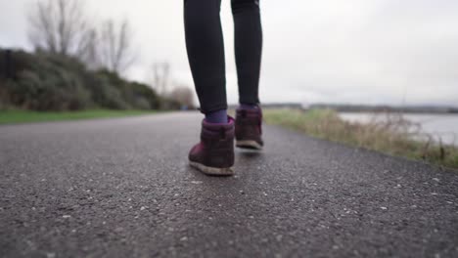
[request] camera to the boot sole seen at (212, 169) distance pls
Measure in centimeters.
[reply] 77.1
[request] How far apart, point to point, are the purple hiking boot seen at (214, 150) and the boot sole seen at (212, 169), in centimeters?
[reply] 5.0
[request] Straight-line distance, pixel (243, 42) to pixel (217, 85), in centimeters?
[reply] 30.3
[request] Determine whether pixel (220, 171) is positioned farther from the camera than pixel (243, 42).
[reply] nope
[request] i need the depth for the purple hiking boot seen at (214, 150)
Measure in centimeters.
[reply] 76.3
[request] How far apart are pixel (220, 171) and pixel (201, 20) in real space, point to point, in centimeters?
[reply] 35.7
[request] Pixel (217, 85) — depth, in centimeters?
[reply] 72.8
